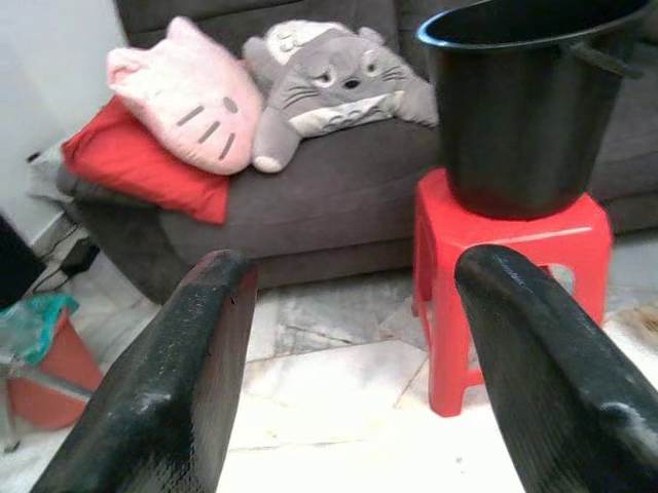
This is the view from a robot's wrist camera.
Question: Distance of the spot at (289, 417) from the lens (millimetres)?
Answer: Around 926 millimetres.

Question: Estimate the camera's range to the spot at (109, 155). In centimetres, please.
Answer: Around 84.5 centimetres.

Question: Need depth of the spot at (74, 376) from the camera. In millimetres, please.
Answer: Around 987 millimetres.

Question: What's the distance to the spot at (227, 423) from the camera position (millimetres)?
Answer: Around 78 millimetres.

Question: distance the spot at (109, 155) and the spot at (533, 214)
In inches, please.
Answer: Around 31.5 inches.

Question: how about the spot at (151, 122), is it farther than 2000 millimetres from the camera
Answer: No.

